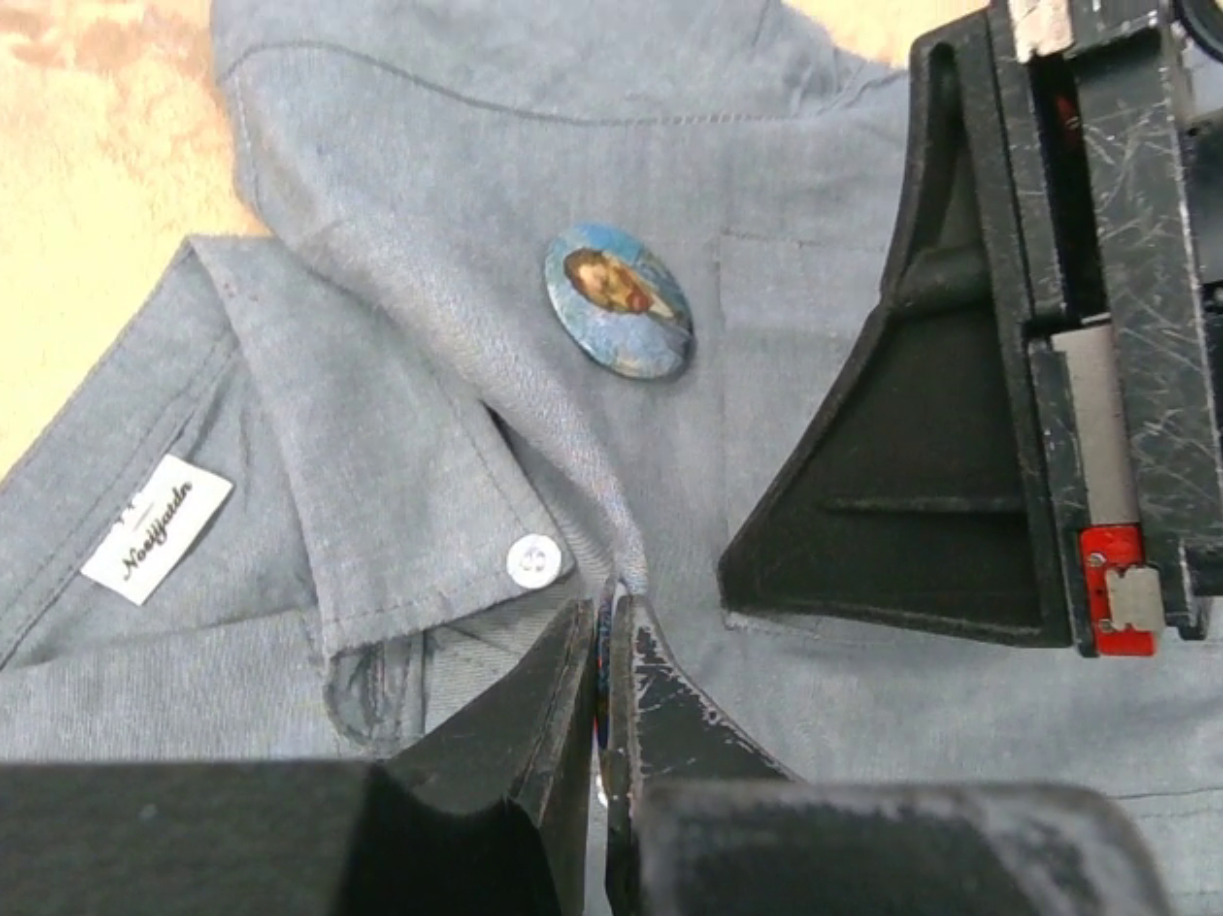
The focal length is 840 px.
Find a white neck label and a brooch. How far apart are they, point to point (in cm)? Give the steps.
White neck label: at (158, 530), depth ≈ 18.9 cm
Brooch: at (618, 299), depth ≈ 20.8 cm
Difference in the image plane ≈ 11.9 cm
Depth difference = 20.8 - 18.9 = 1.9 cm
Distance = √(difference in the image plane² + depth difference²) = √(11.9² + 1.9²) = 12.1 cm
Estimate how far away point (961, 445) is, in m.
0.146
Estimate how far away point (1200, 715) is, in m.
0.201
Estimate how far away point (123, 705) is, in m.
0.170
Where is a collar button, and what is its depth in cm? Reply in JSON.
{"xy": [532, 559], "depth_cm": 18.2}
